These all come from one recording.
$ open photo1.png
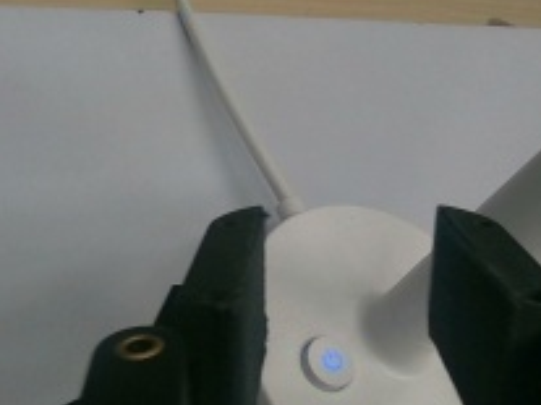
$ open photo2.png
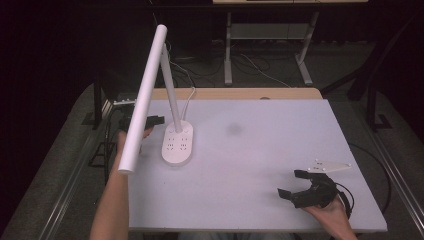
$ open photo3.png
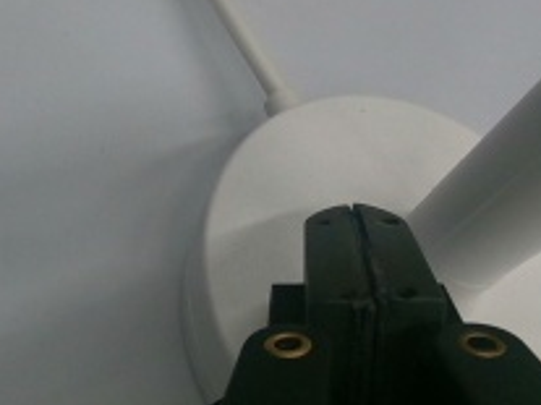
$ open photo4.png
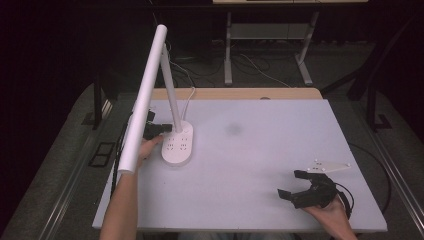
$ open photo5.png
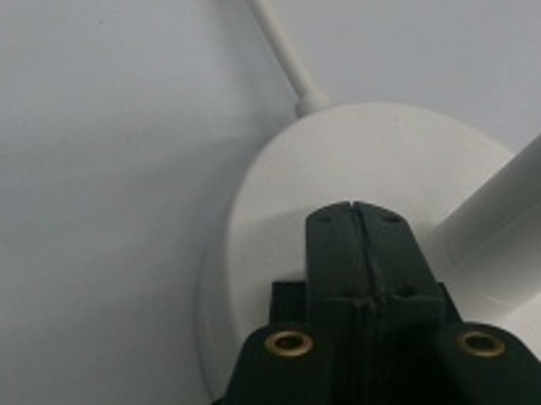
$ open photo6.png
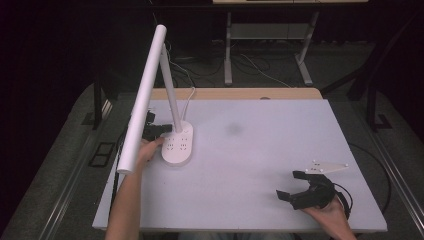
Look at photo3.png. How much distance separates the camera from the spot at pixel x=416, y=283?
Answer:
7.7cm
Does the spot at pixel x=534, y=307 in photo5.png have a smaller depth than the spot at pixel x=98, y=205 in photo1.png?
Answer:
yes
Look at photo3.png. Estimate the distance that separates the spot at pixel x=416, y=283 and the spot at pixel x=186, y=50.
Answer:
12.6cm
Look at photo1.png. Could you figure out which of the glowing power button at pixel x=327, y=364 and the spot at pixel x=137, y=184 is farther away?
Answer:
the spot at pixel x=137, y=184
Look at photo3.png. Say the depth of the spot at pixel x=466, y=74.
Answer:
21.6cm
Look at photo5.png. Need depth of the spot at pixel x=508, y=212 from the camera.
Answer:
9.2cm
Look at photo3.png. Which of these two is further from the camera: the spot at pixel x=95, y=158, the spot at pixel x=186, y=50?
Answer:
the spot at pixel x=186, y=50
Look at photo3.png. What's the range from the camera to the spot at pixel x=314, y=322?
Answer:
7.6cm
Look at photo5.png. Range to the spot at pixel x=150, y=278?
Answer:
13.4cm
